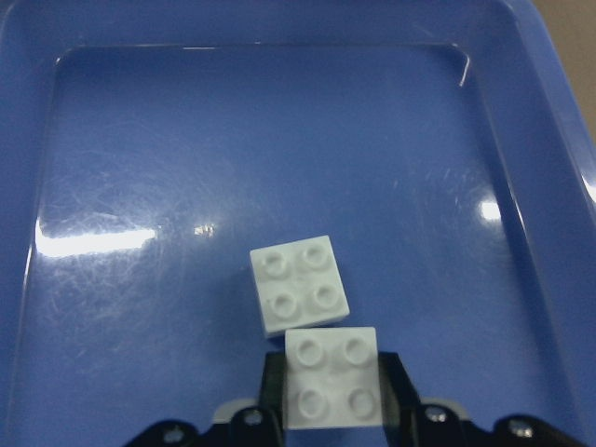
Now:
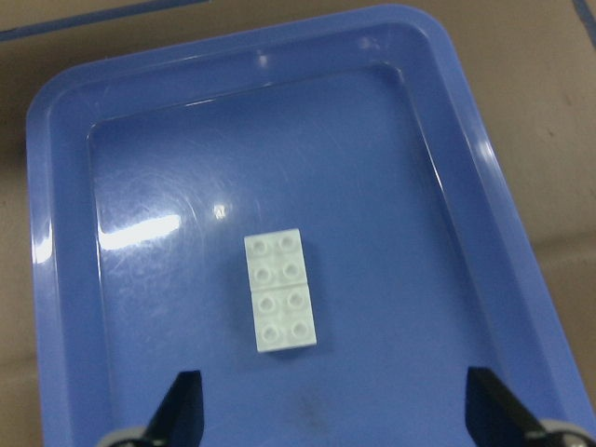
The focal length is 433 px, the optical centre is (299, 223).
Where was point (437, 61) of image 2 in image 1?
[530, 46]
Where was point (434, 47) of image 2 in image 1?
[526, 29]
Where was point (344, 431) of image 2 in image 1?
out of view
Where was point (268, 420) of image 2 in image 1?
out of view
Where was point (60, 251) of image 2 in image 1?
out of view
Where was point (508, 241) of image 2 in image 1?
out of view
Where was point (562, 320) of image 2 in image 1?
out of view
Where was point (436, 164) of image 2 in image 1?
[512, 178]
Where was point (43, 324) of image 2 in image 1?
out of view
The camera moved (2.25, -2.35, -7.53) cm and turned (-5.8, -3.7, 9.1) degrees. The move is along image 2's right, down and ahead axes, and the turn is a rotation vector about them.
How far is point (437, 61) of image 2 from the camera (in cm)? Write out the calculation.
Same point in image 1: (530, 46)
Lens distortion: small
Corrected for the turn = (530, 46) rotated by (5.8, 3.7, -9.1) degrees = (543, -56)
Parallax in y = -56 - 61 = -117 px
Pixels from centre = -56 - 223 = -279 px
Depth = (focal length · move down - pixels from centre · move ahead) / parallax = (433 · (-2.35) - (-279) · (-7.53)) / (-117) = (-1017.55 - 2100.87) / (-117) = -3118.42 / (-117) = 26.7 cm
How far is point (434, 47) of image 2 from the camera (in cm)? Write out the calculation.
Same point in image 1: (526, 29)
Lens distortion: small
Corrected for the turn = (526, 29) rotated by (5.8, 3.7, -9.1) degrees = (537, -75)
Parallax in y = -75 - 47 = -122 px
Pixels from centre = -75 - 223 = -298 px
Depth = (focal length · move down - pixels from centre · move ahead) / parallax = (433 · (-2.35) - (-298) · (-7.53)) / (-122) = (-1017.55 - 2243.94) / (-122) = -3261.49 / (-122) = 26.7 cm
